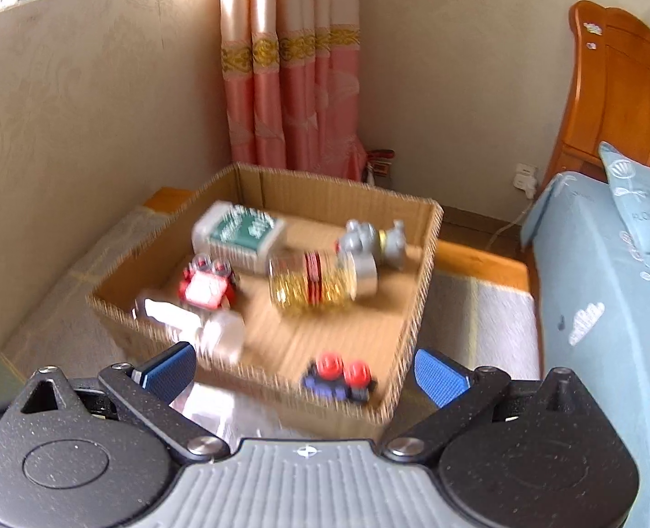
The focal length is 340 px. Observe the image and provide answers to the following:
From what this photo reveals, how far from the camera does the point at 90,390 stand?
7.2cm

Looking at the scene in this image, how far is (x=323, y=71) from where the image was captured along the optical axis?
725mm

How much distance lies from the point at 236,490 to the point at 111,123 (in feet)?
1.678

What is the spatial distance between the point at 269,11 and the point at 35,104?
15.77 inches

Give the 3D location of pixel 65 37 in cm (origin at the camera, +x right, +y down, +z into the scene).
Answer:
(-31.5, -28.6, 25.7)

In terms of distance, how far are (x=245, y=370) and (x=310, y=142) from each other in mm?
646

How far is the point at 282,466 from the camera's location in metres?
0.051

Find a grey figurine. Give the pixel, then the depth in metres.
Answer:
(373, 240), 0.334 metres

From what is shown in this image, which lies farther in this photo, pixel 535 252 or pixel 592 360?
pixel 535 252

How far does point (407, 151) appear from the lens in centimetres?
124.6

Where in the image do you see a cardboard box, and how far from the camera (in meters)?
(414, 316), 0.237 meters

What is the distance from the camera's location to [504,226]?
4.219 ft

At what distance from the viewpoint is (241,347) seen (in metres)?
0.263

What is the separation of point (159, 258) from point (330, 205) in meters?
0.200

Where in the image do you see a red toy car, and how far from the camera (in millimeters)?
(206, 288), 290 millimeters

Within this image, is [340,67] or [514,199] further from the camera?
[514,199]

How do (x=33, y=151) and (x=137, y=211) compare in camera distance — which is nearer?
(x=33, y=151)

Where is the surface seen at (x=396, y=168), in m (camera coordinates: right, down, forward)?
(0.288, -0.379, 1.306)

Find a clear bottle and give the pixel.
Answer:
(195, 325)

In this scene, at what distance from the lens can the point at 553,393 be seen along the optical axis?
2.80 inches

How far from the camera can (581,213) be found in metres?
0.719
